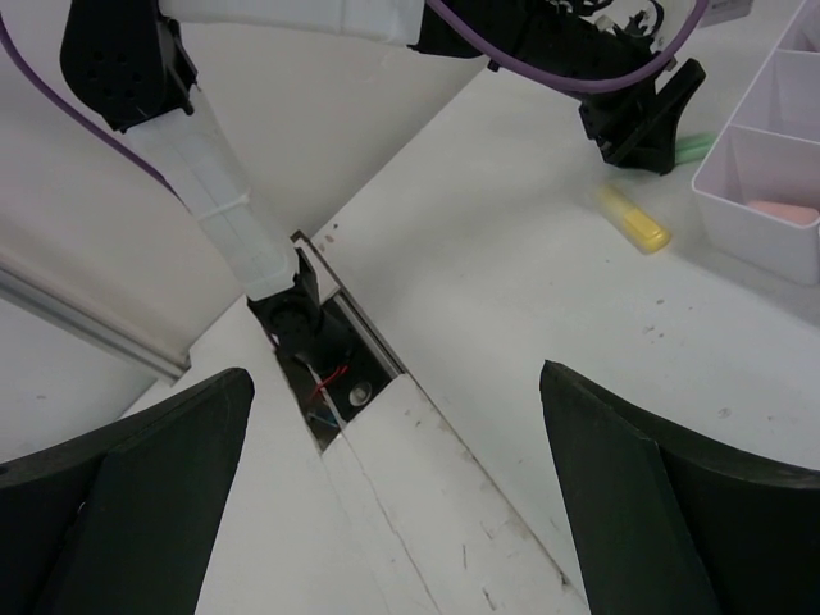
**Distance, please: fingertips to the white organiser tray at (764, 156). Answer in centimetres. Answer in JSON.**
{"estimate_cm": 36.3}

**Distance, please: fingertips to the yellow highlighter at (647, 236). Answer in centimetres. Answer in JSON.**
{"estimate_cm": 37.7}

